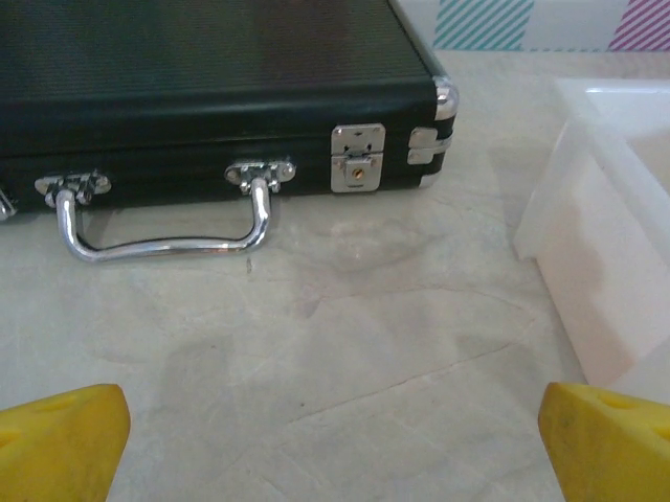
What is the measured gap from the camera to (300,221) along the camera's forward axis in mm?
231

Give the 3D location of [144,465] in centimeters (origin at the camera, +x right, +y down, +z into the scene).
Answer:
(-6.6, 7.7, 14.7)

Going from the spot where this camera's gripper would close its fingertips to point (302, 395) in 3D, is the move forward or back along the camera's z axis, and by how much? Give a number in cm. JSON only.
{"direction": "forward", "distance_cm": 7.2}

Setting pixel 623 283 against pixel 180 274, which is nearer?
pixel 623 283

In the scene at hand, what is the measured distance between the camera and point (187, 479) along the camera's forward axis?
0.473 feet

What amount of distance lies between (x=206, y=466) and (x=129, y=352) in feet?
0.203

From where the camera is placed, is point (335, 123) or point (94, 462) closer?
point (94, 462)

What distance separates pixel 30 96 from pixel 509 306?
0.246m

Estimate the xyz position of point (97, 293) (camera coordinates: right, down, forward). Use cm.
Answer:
(-11.2, 2.0, 19.7)

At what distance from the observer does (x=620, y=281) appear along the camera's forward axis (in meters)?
0.142

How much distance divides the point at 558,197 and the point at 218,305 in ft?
0.520

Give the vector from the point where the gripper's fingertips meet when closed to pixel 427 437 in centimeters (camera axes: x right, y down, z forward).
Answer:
(3.6, 3.5, 6.1)

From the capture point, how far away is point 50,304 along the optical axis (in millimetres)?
192

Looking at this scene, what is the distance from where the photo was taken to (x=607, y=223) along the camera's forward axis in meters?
0.144

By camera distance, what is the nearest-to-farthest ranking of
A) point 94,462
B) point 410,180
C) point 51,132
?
point 94,462, point 51,132, point 410,180

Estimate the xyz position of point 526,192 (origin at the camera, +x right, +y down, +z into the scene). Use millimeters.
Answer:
(119, -36, 247)

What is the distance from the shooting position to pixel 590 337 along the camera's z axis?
0.546 ft

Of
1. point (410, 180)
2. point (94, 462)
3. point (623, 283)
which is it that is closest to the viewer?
point (94, 462)

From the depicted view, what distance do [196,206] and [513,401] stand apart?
0.188 m

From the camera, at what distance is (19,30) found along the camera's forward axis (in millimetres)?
239

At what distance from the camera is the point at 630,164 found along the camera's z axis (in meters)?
0.136

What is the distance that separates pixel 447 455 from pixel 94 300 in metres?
0.169

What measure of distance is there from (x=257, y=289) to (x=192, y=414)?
0.208ft

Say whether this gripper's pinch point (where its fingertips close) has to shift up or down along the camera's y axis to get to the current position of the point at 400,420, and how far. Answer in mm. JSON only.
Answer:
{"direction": "down", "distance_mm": 30}

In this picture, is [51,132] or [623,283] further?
[51,132]

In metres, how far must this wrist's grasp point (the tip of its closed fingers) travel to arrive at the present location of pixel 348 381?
0.078

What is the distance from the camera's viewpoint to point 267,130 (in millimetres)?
200
